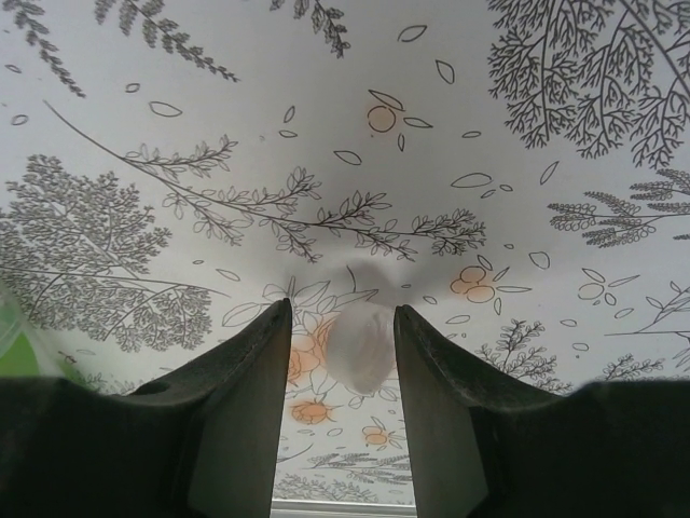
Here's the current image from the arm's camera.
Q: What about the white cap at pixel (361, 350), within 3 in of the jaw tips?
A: Yep.
